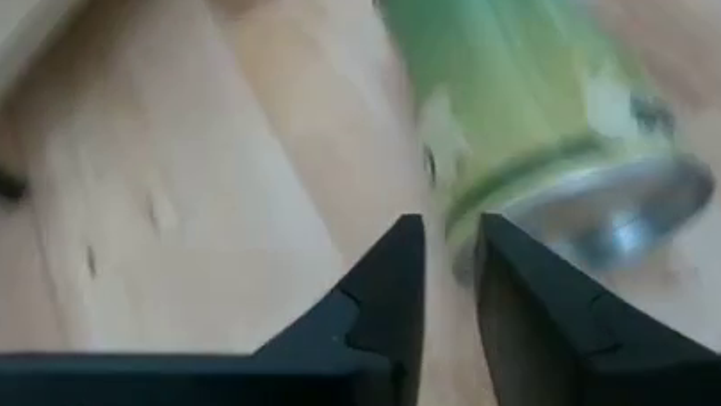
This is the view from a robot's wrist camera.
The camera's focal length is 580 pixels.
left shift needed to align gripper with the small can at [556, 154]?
No
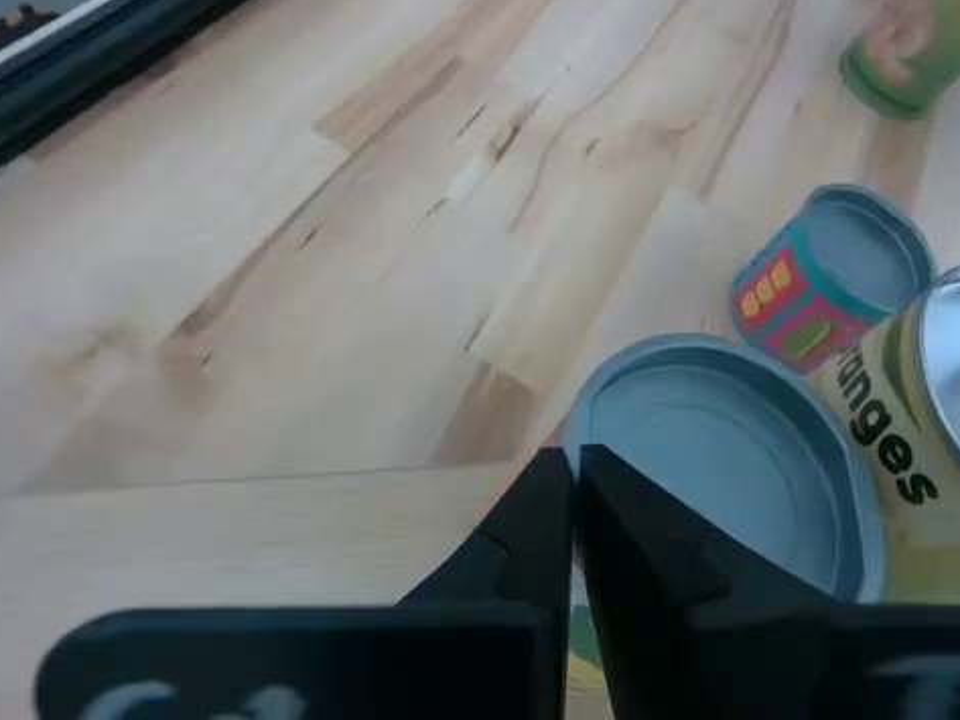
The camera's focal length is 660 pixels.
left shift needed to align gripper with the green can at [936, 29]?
No
